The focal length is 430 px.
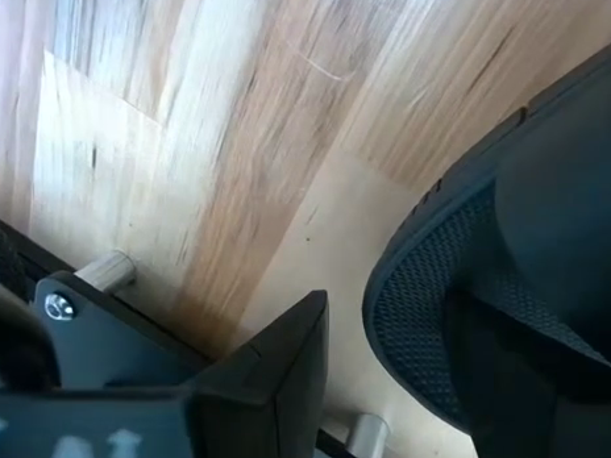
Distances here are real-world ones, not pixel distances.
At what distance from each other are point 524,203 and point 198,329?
12.3 cm

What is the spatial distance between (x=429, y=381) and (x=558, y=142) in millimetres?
73

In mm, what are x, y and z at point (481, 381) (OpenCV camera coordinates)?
(33, 28, 76)

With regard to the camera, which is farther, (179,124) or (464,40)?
(179,124)

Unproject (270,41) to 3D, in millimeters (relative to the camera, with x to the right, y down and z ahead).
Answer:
(-8, -44, 102)

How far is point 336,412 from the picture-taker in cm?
14.9

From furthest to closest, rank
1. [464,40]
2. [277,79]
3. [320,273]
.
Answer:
[320,273]
[277,79]
[464,40]

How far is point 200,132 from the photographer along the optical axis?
0.121m

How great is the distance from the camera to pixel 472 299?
0.297ft

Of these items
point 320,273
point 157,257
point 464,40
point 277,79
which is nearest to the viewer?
point 464,40

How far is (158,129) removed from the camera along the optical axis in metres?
0.126

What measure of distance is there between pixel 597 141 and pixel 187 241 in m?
0.115

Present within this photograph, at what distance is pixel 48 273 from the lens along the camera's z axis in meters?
0.160

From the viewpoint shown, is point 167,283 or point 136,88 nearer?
point 136,88

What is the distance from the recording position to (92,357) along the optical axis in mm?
142

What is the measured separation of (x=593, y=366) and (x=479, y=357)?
2.0cm

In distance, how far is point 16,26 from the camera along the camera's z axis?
0.426 feet

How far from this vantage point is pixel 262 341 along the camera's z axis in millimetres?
74

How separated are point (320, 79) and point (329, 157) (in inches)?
0.74

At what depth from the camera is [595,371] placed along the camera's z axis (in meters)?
0.058

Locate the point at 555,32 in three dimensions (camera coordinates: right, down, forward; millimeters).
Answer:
(48, -38, 78)

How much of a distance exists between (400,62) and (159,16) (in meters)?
0.062

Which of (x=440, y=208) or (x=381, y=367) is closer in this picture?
(x=440, y=208)
